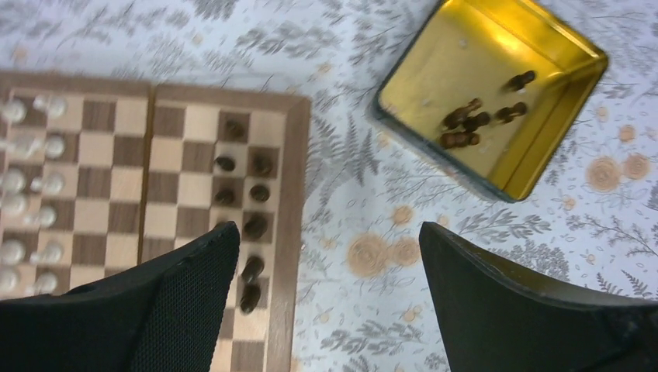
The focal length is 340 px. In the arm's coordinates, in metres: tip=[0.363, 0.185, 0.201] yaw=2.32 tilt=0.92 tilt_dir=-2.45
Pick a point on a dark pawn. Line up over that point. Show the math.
Dark pawn: pixel (250, 297)
Where the gripper would land: (320, 215)
Gap right in the image ≈ -0.065 m
Gap up in the image ≈ -0.073 m
Image right, in the arm's axes = (cos(yaw), sin(yaw)) = (cos(2.32), sin(2.32)) = (-0.681, 0.732)
Image up, in the arm's axes = (-sin(yaw), cos(yaw)) = (-0.732, -0.681)
Move = gap right × image right + gap up × image up = -0.065 × (-0.681, 0.732) + (-0.073) × (-0.732, -0.681) = (0.098, 0.002) m
New position = tip + move = (0.363, 0.185) + (0.098, 0.002) = (0.461, 0.187) m
Length of the move = √(0.098² + 0.002²) = 0.098 m
Lined up before moving (within 0.02 m)? 0.098 ≥ 0.02, so no
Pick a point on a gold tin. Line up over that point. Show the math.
Gold tin: pixel (485, 40)
Where the gripper would land: (320, 215)
Gap right in the image ≈ 0.179 m
Gap up in the image ≈ 0.186 m
Image right, in the arm's axes = (cos(yaw), sin(yaw)) = (cos(2.32), sin(2.32)) = (-0.681, 0.732)
Image up, in the arm's axes = (-sin(yaw), cos(yaw)) = (-0.732, -0.681)
Move = gap right × image right + gap up × image up = 0.179 × (-0.681, 0.732) + 0.186 × (-0.732, -0.681) = (-0.258, 0.004) m
New position = tip + move = (0.363, 0.185) + (-0.258, 0.004) = (0.105, 0.189) m
Length of the move = √((-0.258)² + 0.004²) = 0.258 m
Lined up before moving (within 0.02 m)? 0.258 ≥ 0.02, so no
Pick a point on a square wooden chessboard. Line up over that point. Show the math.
Square wooden chessboard: pixel (147, 135)
Where the gripper would land: (320, 215)
Gap right in the image ≈ -0.161 m
Gap up in the image ≈ 0.077 m
Image right, in the arm's axes = (cos(yaw), sin(yaw)) = (cos(2.32), sin(2.32)) = (-0.681, 0.732)
Image up, in the arm's axes = (-sin(yaw), cos(yaw)) = (-0.732, -0.681)
Move = gap right × image right + gap up × image up = -0.161 × (-0.681, 0.732) + 0.077 × (-0.732, -0.681) = (0.053, -0.170) m
New position = tip + move = (0.363, 0.185) + (0.053, -0.170) = (0.416, 0.015) m
Length of the move = √(0.053² + (-0.170)²) = 0.178 m
Lined up before moving (within 0.02 m)? 0.178 ≥ 0.02, so no
